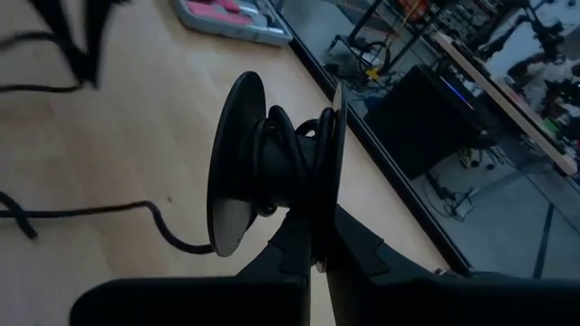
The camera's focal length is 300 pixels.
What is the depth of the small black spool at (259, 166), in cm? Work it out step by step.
Actual span ≈ 4.3 cm
Opposite edges: (211, 161), (339, 176)
Apparent span = √((339 - 211)² + (176 - 161)²) = 129 px
Distance = focal length × actual span / apparent span = 300 × 4.3 / 129 = 10.0 cm
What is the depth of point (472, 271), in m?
0.408
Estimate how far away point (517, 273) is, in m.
2.218
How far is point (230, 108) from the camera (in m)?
0.107
